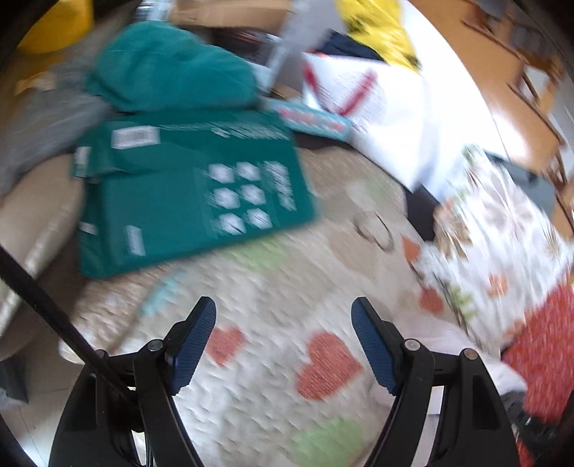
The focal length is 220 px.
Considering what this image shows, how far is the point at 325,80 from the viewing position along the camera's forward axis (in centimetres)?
40.9

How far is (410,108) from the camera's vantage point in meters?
0.405

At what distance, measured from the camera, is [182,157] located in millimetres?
243

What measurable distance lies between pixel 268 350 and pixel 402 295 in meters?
0.279

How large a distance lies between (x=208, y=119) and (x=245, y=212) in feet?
0.519

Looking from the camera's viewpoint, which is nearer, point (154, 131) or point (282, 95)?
point (154, 131)

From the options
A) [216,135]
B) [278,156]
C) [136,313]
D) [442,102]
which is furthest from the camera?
[442,102]

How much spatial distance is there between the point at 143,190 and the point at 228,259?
0.446 feet

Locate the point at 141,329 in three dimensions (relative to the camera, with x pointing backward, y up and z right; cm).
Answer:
(-17.9, -9.2, -14.7)

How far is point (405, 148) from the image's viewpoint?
18.57 inches

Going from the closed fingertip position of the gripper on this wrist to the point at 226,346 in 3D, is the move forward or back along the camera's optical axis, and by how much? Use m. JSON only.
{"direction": "forward", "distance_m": 0.074}

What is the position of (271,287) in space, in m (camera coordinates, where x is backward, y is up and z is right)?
(-0.269, -0.058, -0.016)

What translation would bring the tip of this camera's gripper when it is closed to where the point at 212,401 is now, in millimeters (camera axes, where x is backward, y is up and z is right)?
(-34, -121, -69)

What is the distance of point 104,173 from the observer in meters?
0.184

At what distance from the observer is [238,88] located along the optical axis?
0.316 m

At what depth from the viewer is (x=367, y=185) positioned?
53.7 centimetres

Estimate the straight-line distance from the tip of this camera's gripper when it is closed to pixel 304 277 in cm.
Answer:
17.3

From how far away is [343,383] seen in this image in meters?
0.221

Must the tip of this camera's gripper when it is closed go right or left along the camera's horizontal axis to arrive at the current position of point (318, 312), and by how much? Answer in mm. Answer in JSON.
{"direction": "right", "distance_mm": 45}

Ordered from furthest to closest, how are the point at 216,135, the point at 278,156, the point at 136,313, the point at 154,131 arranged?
1. the point at 278,156
2. the point at 216,135
3. the point at 154,131
4. the point at 136,313

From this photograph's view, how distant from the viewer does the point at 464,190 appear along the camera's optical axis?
412 mm

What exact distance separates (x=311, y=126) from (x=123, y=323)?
1.548 feet

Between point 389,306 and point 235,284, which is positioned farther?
point 389,306

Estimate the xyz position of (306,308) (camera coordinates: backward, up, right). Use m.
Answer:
(-0.272, -0.086, 0.029)

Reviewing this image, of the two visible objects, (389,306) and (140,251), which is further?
(389,306)

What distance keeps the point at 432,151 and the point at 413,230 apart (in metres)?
0.245

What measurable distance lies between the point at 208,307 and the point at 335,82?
51.7 cm
